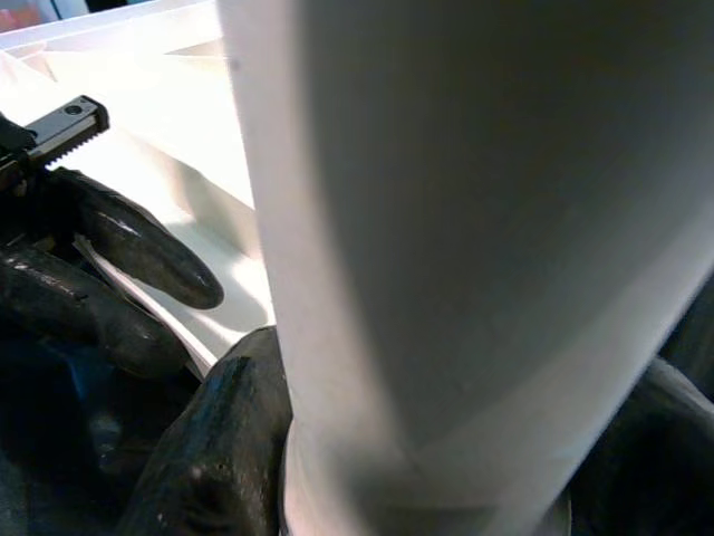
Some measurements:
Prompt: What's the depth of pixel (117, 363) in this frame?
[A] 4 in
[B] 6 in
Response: B

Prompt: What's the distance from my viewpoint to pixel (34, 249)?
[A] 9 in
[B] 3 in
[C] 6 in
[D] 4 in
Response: C

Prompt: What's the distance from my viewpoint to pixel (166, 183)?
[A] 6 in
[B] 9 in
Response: B

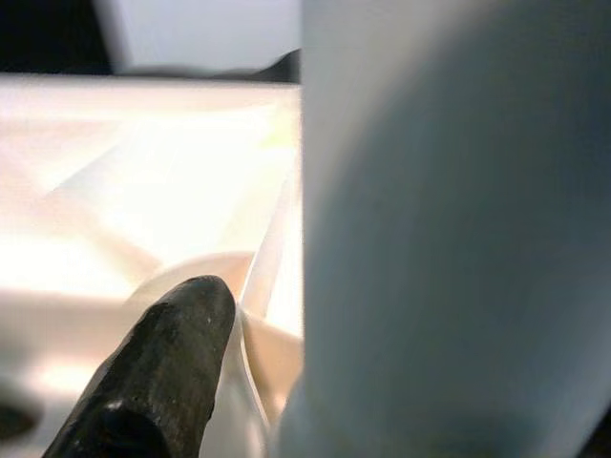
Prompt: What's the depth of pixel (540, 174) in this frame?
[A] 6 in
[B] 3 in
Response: B

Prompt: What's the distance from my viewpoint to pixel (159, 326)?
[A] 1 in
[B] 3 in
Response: B

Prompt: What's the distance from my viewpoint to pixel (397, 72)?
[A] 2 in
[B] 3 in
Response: B

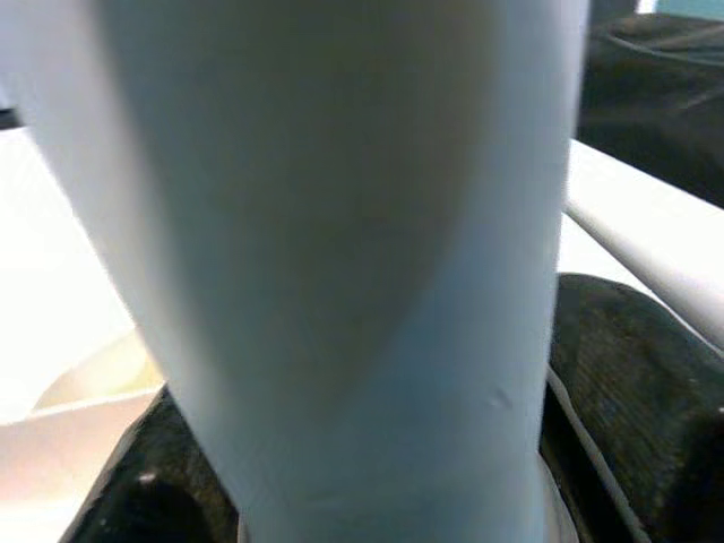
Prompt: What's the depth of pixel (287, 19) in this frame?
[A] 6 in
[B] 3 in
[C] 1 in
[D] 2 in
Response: D

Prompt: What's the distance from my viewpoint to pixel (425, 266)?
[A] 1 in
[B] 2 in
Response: B

